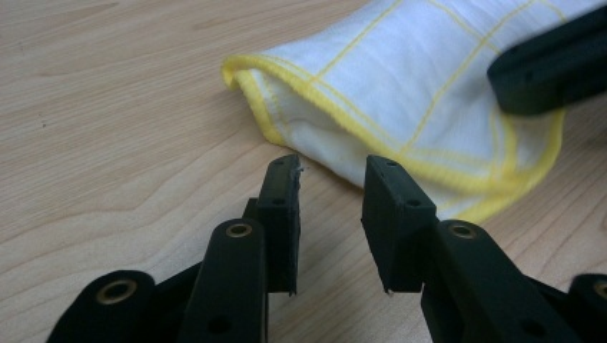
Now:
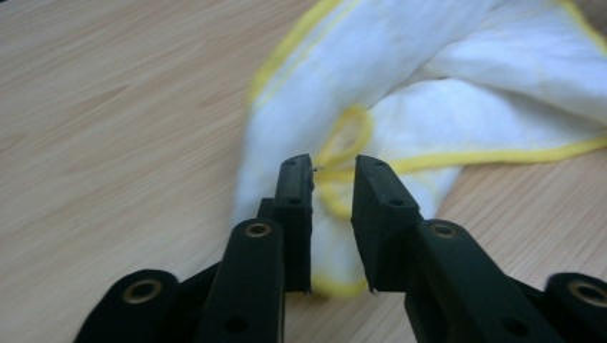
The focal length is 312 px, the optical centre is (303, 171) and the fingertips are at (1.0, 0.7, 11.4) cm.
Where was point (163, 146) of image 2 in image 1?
[150, 61]
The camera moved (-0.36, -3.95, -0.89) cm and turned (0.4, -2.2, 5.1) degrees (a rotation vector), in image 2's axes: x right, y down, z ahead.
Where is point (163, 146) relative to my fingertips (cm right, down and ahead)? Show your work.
Match in image 1: (150, 61)
Lens distortion: small
With the camera's turn undone = (150, 61) rotated by (-0.4, 2.2, -5.1) degrees = (156, 79)
Parallax in y = 79 - 146 = -67 px
Pixels from centre = 79 - 171 = -92 px
Depth = (focal length * move down - pixels from centre * move ahead) / parallax = (312 * (-3.95) - (-92) * (-0.89)) / (-67) = (-1232.4 - 81.88) / (-67) = -1314.28 / (-67) = 19.6 cm
Right of the camera = (x - centre x) * depth / focal length = (163 - 303) * 19.6 / 312 = -8.8 cm
Down from the camera = (y - centre y) * depth / focal length = (146 - 171) * 19.6 / 312 = -1.6 cm
Offset = (right, down, depth) - fingertips = (-8.8, -1.6, 19.6) - (1.0, 0.7, 11.4) = (-9.8, -2.3, 8.2) cm
Would closing now pinch that exact spot? no
